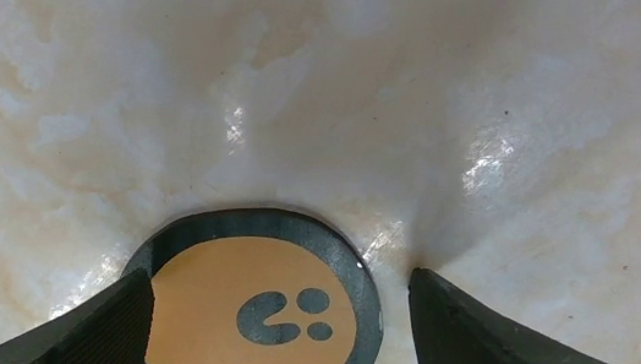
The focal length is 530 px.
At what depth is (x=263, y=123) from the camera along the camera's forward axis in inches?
5.12

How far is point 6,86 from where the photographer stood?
12.7 centimetres

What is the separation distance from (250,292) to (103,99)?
2.63 inches

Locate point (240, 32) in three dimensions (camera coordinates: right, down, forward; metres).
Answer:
(-0.018, -0.033, 0.120)

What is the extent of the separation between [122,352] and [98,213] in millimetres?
45

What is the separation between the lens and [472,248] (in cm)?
14.6

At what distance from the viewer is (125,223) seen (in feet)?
0.475

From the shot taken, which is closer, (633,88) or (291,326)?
(633,88)

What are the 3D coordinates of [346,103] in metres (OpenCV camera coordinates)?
(0.006, -0.018, 0.127)

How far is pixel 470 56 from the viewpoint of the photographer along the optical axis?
12.2 centimetres

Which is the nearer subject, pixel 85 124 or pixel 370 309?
pixel 85 124

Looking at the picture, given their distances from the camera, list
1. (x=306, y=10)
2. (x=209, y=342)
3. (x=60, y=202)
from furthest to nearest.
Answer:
(x=209, y=342) > (x=60, y=202) > (x=306, y=10)

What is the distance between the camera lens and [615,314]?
15.5 centimetres

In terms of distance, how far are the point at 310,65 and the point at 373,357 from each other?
0.306ft

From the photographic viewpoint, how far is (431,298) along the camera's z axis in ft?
0.423

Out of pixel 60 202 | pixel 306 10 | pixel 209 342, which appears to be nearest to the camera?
pixel 306 10

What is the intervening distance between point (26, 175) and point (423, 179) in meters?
0.106

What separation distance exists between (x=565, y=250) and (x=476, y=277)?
24 mm

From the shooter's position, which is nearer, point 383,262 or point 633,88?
point 633,88

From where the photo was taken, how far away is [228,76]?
0.125 m

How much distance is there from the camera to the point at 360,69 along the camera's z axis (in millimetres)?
123

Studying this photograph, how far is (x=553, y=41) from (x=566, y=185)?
1.46 inches

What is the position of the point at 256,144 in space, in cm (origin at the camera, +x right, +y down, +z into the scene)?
(-1.6, -0.9, 13.3)
